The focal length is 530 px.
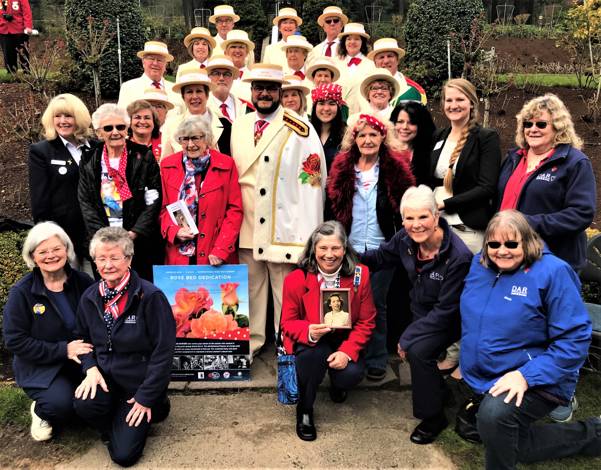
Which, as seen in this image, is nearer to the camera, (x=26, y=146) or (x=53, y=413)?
(x=53, y=413)

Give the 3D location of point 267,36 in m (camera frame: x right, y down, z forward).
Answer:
(-0.98, -5.98, 15.86)

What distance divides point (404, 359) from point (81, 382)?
239 cm

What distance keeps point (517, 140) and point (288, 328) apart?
228 cm

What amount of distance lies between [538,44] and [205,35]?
1502cm

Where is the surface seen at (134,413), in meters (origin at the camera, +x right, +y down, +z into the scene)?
(-1.10, 1.18, 3.49)

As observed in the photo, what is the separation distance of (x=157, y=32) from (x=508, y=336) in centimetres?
1587

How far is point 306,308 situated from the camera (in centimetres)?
393

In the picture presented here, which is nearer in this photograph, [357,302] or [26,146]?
[357,302]

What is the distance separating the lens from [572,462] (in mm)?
3465

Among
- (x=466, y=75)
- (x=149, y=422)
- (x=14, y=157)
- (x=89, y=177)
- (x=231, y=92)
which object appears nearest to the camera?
(x=149, y=422)

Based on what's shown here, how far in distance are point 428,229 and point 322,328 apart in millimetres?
1022

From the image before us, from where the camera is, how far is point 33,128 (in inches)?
345

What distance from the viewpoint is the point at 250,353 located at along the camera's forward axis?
478 centimetres

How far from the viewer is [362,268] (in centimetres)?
398

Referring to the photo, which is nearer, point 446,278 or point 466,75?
point 446,278

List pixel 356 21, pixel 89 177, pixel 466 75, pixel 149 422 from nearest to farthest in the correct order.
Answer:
1. pixel 149 422
2. pixel 89 177
3. pixel 466 75
4. pixel 356 21

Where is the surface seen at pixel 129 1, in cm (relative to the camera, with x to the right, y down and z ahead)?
(-351, -480, 1082)

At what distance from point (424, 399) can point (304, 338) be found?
945 millimetres

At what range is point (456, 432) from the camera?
12.4ft

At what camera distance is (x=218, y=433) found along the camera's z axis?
12.6ft

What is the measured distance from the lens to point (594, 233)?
19.0 feet

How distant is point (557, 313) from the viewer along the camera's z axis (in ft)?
10.2
